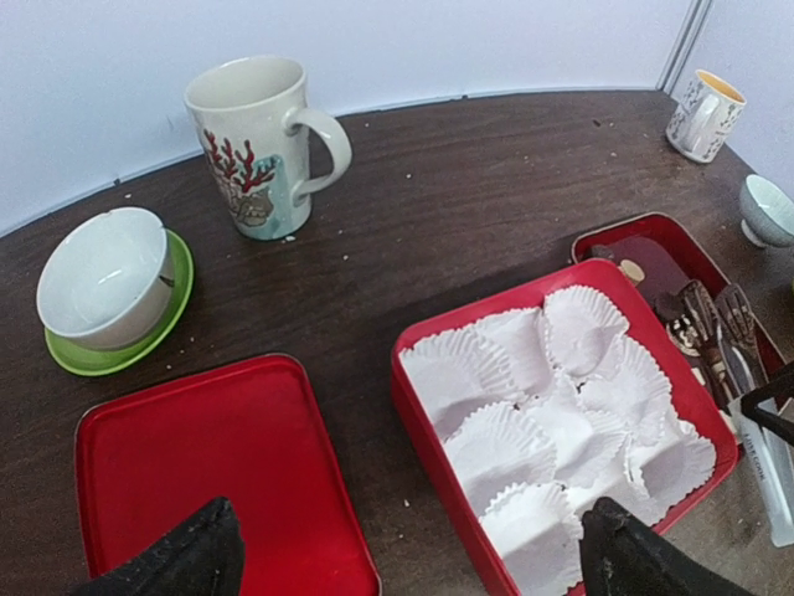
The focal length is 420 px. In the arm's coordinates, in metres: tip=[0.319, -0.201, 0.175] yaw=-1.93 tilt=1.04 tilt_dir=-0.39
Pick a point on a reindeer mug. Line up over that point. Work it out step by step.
Reindeer mug: pixel (254, 142)
Spot straight below the gripper: (393, 552)
Offset right in the image ≈ -0.107 m
Offset up in the image ≈ 0.232 m
Image right, in the arm's axes = (cos(yaw), sin(yaw)) = (cos(-1.93), sin(-1.93)) = (-0.352, -0.936)
Image up, in the arm's axes = (-sin(yaw), cos(yaw)) = (0.936, -0.352)
Move = offset right × image right + offset up × image up = -0.107 × (-0.352, -0.936) + 0.232 × (0.936, -0.352) = (0.255, 0.018) m
Target = tip + move = (0.319, -0.201) + (0.255, 0.018) = (0.574, -0.183) m
Length of the move = √(0.255² + 0.018²) = 0.256 m
Lined up before the move (within 0.02 m)? 0.256 ≥ 0.02, so no
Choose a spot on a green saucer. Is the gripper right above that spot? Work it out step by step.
Green saucer: pixel (181, 287)
Spot straight below the gripper: (393, 552)
Offset right in the image ≈ -0.176 m
Offset up in the image ≈ 0.174 m
Image right, in the arm's axes = (cos(yaw), sin(yaw)) = (cos(-1.93), sin(-1.93)) = (-0.352, -0.936)
Image up, in the arm's axes = (-sin(yaw), cos(yaw)) = (0.936, -0.352)
Move = offset right × image right + offset up × image up = -0.176 × (-0.352, -0.936) + 0.174 × (0.936, -0.352) = (0.225, 0.103) m
Target = tip + move = (0.319, -0.201) + (0.225, 0.103) = (0.544, -0.098) m
Length of the move = √(0.225² + 0.103²) = 0.247 m
Lined up (within 0.02 m)? 0.247 ≥ 0.02, so no
